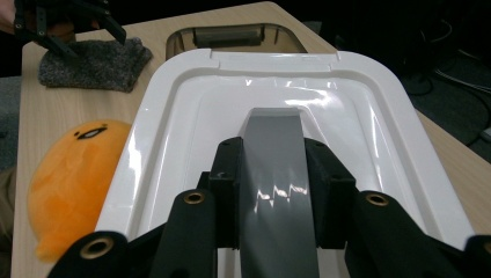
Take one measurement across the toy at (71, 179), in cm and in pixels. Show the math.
Real span ≈ 13.0 cm
Edge pixels: (43, 259), (92, 121)
Apparent span = √((92 − 43)² + (259 − 121)²) = 146 px
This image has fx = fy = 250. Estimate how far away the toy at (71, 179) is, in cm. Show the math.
Depth = focal length × real span / apparent span = 250 × 13.0 / 146 = 22.3 cm
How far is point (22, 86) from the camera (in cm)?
43.2
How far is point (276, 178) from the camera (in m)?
0.08
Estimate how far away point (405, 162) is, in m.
0.12
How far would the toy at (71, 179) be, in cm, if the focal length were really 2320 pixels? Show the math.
Depth = focal length × real span / apparent span = 2320 × 13.0 / 146 = 206.6 cm
